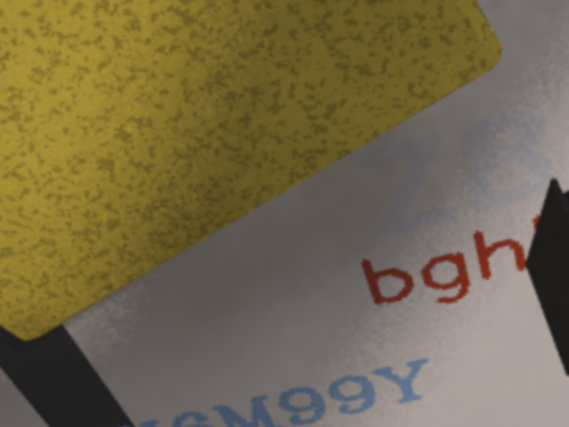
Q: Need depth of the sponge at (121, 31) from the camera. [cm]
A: 12.4 cm
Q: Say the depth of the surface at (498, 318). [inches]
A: 8.5 in
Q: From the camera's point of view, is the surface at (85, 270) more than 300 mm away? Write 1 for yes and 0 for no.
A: 0
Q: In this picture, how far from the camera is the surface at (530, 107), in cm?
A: 17.2 cm
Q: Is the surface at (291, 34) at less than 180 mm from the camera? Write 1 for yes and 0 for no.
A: 1
